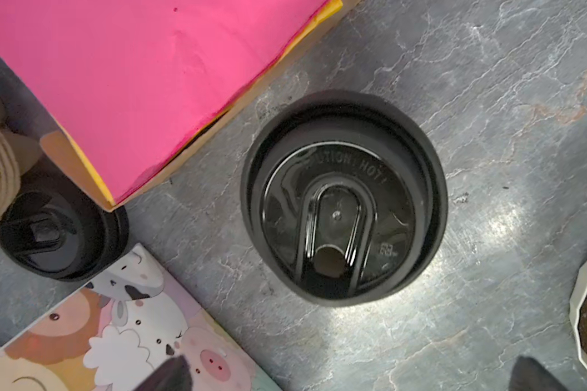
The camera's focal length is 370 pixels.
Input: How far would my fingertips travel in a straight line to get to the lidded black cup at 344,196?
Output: 64 mm
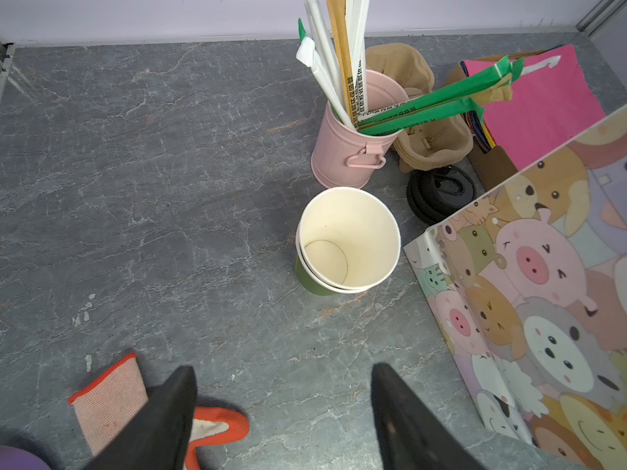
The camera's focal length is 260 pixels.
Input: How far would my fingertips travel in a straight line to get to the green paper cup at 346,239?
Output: 234 mm
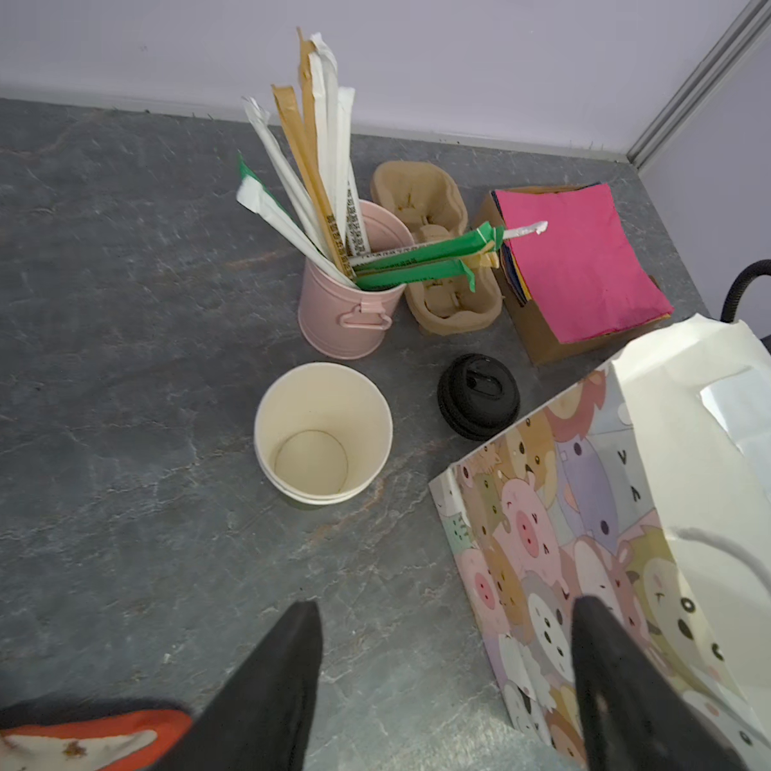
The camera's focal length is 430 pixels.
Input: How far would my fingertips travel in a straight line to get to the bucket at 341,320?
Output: 309 mm
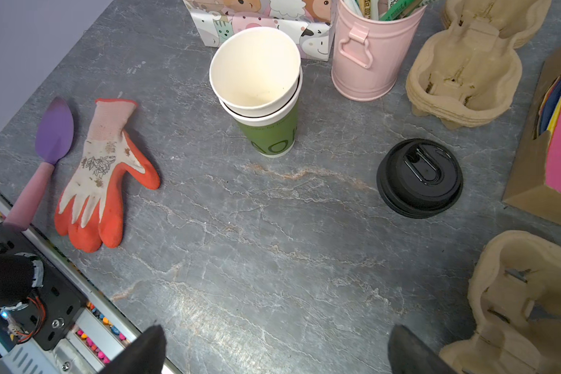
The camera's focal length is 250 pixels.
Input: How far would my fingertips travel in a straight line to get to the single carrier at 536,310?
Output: 328 mm
